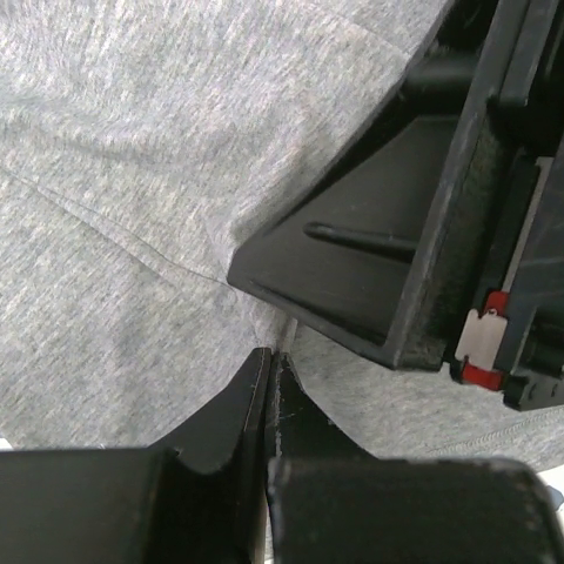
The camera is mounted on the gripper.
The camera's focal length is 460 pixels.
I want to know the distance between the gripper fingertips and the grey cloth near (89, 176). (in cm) Approximately 10.2cm.
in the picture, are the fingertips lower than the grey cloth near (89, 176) Yes.
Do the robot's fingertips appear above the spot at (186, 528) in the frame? Yes.
